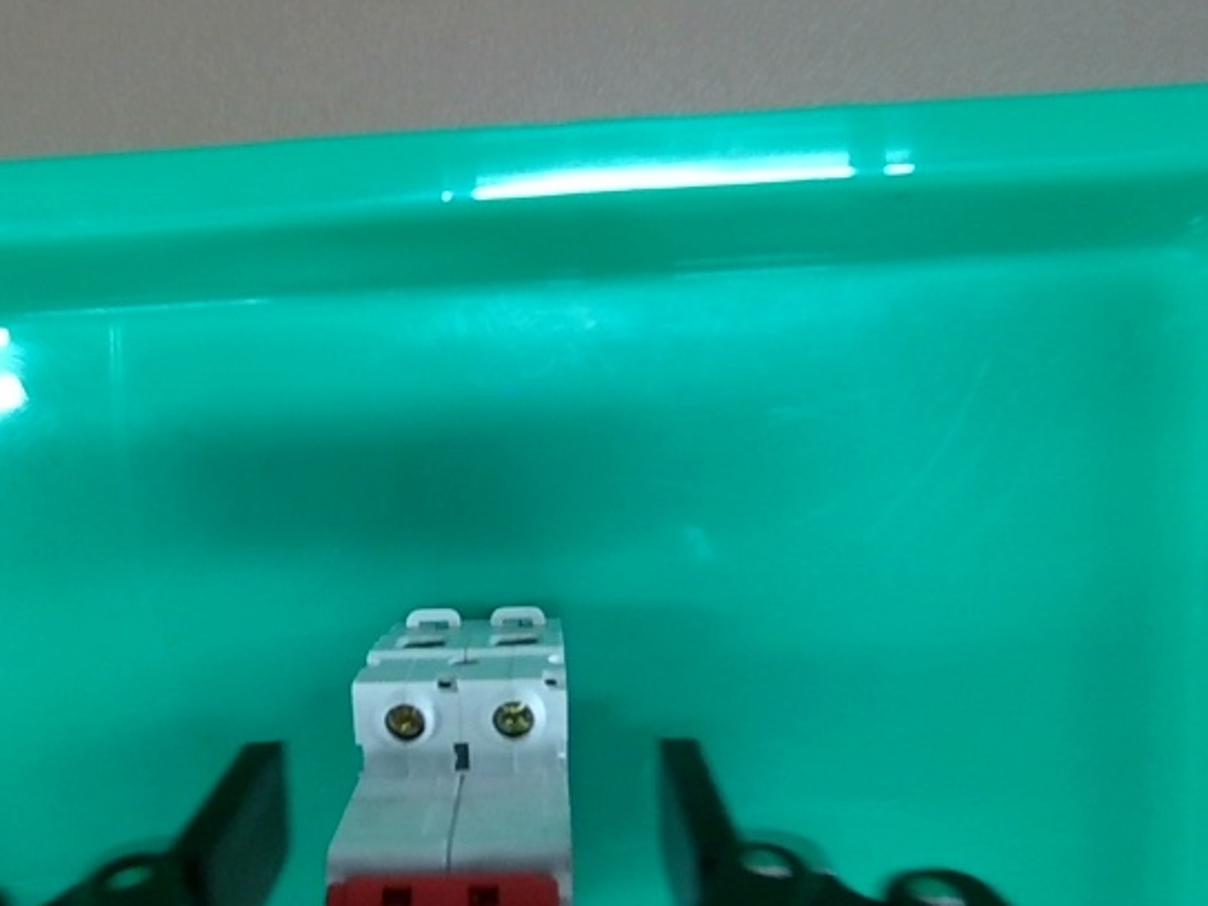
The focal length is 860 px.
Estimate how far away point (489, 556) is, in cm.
17.8
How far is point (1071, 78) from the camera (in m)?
0.166
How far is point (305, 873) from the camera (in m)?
0.187
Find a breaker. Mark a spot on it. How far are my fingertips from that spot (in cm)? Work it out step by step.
Where the fingertips would meet: pixel (470, 773), depth ≈ 16.4 cm
Breaker: pixel (458, 824), depth ≈ 12.9 cm
Forward = object depth - fingertip depth = 12.9 - 16.4 = -3.5 cm
Right of the fingertips ≈ 0.1 cm
Down from the fingertips ≈ -0.5 cm
Distance = √(forward² + right² + down²) = √((-3.5)² + 0.1² + (-0.5)²) = 3.5 cm
